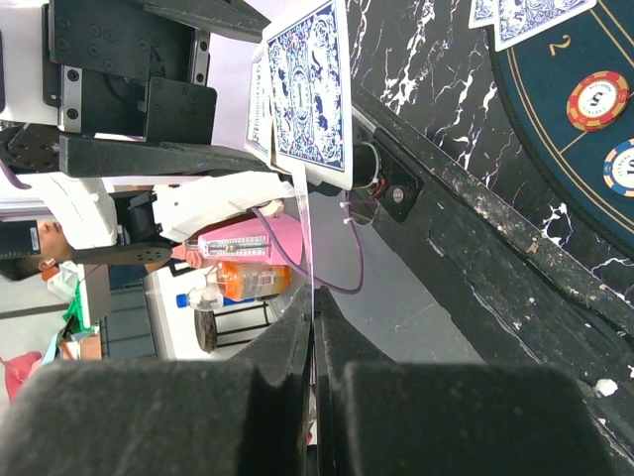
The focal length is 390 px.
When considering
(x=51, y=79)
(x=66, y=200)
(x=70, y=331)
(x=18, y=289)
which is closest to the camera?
(x=51, y=79)

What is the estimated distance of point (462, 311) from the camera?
453 mm

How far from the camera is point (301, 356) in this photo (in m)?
0.081

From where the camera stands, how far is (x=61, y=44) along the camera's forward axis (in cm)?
19.2

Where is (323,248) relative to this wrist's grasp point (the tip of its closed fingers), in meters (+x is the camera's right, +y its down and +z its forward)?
(0.013, -0.008, 0.584)

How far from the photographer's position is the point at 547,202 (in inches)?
13.89

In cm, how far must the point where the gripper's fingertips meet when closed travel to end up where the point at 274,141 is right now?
9.0

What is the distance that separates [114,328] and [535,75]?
256.7cm

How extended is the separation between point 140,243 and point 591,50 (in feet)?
1.734

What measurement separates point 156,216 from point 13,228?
558 mm

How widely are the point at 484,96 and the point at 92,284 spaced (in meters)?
0.901

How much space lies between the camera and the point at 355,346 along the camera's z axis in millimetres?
86

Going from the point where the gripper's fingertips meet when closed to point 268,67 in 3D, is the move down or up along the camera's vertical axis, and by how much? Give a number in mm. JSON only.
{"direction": "up", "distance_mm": 105}

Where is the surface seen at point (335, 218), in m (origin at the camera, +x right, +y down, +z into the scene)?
(0.031, -0.041, 0.685)

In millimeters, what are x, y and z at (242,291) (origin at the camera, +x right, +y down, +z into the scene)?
(-159, 104, 823)

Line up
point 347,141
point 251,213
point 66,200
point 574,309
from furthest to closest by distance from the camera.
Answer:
point 251,213
point 66,200
point 574,309
point 347,141

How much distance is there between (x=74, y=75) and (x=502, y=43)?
363mm

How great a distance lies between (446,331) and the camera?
47.9cm

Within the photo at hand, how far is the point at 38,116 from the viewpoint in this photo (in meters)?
0.207

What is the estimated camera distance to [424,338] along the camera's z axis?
0.515 m

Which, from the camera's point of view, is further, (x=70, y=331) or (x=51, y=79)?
(x=70, y=331)

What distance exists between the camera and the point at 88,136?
0.684 ft

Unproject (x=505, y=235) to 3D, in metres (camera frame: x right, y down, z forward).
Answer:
(0.194, -0.007, 0.398)

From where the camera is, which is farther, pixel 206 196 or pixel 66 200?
pixel 206 196

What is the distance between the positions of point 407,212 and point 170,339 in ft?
7.407

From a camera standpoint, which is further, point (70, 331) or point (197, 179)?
point (70, 331)

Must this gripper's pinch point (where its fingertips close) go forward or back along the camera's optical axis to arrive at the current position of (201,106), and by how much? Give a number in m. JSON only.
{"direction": "forward", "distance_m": 0.106}
